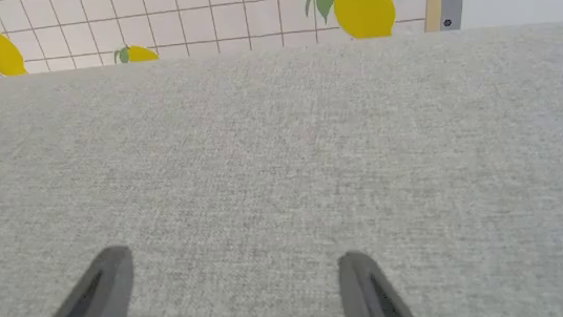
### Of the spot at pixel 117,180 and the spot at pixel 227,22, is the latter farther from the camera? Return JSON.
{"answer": true}

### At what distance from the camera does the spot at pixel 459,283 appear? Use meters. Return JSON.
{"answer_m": 0.117}

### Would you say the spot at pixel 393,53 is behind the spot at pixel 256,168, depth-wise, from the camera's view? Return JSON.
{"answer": true}

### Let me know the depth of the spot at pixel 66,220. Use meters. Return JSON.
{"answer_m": 0.153}

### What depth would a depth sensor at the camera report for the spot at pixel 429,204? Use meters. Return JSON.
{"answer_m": 0.142}

